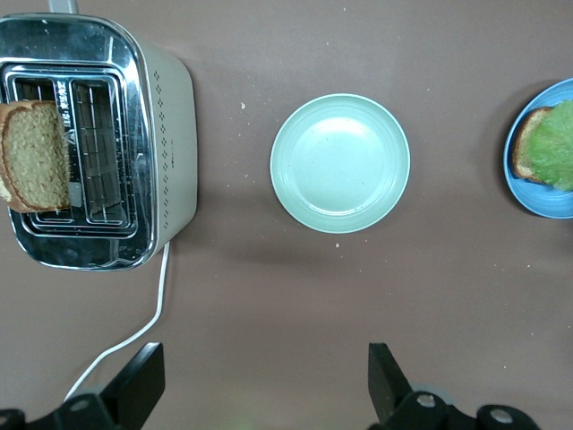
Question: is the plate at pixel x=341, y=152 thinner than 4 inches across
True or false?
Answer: false

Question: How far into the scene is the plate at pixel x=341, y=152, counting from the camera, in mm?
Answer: 508

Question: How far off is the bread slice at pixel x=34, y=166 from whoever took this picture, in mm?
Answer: 324

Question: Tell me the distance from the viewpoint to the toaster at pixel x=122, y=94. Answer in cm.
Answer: 32.4

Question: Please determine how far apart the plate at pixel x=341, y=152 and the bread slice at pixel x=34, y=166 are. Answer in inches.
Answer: 14.5

